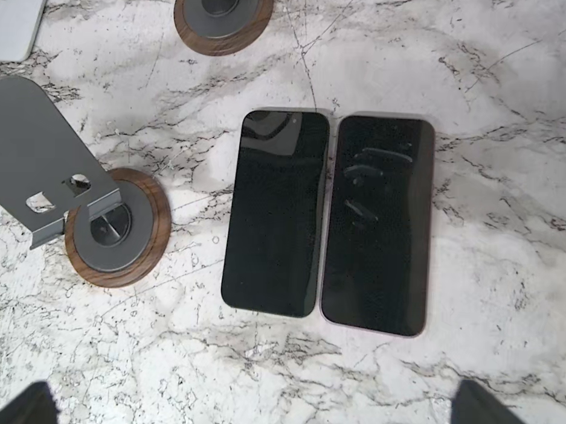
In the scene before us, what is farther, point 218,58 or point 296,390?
point 218,58

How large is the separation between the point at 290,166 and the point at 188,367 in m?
0.16

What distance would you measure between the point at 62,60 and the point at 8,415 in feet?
1.26

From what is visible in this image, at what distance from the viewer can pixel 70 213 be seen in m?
0.34

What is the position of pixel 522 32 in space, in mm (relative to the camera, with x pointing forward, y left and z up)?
(328, -188, 134)

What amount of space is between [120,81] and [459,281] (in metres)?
0.33

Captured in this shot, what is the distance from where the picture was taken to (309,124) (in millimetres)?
326

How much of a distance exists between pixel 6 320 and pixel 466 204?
0.38 metres

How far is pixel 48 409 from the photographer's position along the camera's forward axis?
9.3cm

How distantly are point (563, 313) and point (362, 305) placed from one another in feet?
0.42

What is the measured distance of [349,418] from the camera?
0.949ft

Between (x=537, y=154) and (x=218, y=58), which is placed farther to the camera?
(x=218, y=58)

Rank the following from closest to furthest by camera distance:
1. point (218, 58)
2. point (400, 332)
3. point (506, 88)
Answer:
point (400, 332), point (506, 88), point (218, 58)

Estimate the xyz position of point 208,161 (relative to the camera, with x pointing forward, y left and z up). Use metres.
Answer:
(0.341, 0.065, 0.041)

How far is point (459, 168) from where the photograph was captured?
12.35 inches

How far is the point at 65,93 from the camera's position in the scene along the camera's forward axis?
37.5 cm

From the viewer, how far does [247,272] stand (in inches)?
12.29

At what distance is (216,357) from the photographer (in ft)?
1.01

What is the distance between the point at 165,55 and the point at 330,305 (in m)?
0.26

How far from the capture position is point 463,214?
30.7cm

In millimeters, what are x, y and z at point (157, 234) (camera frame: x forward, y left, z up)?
(324, 103, -16)

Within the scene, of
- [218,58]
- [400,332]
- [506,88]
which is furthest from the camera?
[218,58]

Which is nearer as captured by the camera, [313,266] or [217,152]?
[313,266]
